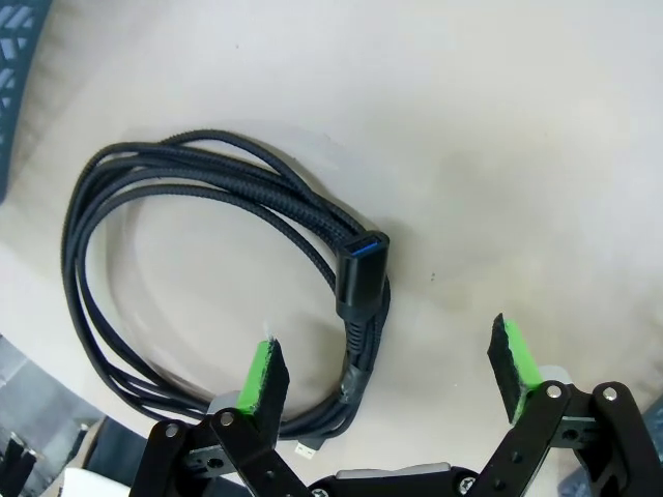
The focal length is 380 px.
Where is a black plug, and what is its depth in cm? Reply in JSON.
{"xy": [363, 254], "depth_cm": 12.4}
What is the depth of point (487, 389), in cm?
18.1
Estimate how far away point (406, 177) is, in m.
0.141
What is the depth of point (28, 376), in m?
1.537
